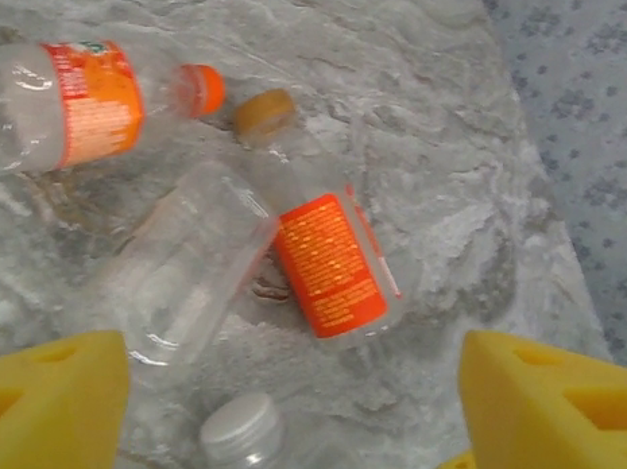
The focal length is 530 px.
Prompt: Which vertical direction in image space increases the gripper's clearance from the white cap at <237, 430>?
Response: up

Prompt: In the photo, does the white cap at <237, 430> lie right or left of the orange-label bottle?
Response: left

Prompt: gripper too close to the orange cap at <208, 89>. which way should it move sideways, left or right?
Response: right

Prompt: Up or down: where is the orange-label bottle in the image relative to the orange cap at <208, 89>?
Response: down

